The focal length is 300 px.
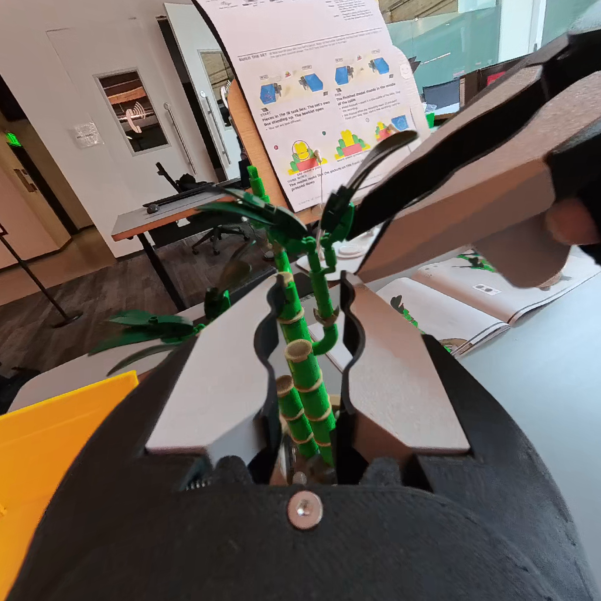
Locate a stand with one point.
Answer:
[304,82]

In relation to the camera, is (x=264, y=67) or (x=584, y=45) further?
(x=264, y=67)

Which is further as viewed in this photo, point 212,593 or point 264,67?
point 264,67

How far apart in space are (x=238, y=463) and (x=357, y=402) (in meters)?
0.030

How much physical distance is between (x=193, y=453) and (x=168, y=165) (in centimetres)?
468.7

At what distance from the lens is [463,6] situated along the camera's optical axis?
14.696 feet

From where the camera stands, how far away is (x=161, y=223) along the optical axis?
4.861 feet

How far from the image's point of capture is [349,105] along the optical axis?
49.2 centimetres

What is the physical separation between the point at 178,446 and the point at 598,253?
13.6 centimetres

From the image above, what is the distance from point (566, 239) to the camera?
95 mm

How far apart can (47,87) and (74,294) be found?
2.237 meters

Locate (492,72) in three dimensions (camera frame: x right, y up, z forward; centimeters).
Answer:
(27.8, 32.9, 41.8)

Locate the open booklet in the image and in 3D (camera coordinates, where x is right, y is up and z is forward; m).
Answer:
(458, 304), at (0.214, -0.006, 0.391)

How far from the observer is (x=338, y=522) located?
0.048 meters

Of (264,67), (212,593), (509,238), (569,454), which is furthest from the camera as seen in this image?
(264,67)

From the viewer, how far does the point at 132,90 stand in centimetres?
362.9

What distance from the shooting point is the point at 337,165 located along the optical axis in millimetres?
489

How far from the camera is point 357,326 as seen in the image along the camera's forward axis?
0.097m

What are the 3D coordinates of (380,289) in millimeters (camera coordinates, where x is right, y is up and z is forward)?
(133, 19, 486)
